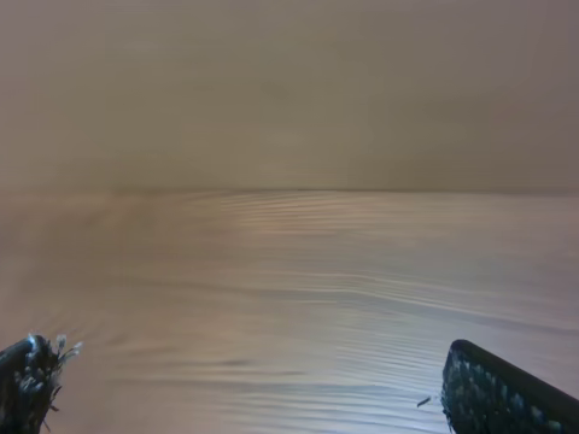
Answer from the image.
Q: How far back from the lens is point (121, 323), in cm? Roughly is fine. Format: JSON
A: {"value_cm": 54}
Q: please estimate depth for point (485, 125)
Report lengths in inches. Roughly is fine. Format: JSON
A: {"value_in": 17}
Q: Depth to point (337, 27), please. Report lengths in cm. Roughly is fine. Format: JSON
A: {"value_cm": 37}
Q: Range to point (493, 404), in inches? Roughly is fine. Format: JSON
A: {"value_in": 3}
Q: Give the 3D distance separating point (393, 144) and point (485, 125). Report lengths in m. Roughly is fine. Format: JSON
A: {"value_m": 0.10}
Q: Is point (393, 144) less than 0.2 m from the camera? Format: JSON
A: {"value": false}
